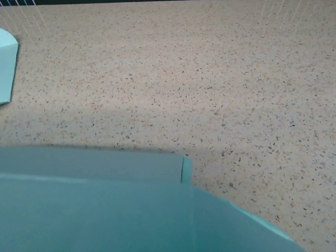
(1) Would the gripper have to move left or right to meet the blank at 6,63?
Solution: left
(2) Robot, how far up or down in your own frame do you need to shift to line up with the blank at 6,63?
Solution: up: 2.5 centimeters
